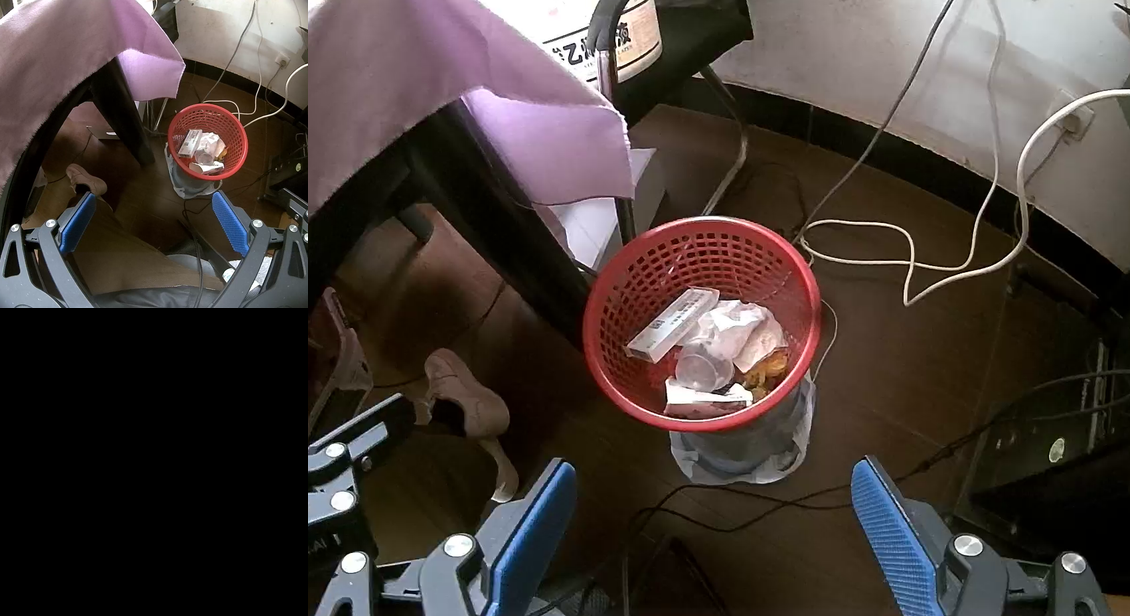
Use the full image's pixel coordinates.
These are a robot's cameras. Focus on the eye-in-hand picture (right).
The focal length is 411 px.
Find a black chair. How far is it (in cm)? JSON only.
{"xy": [675, 23], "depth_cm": 52.3}
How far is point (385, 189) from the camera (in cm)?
22.8
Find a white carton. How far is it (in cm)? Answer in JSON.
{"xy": [671, 324], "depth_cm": 40.0}
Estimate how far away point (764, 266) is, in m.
0.397
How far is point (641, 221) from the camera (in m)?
0.837
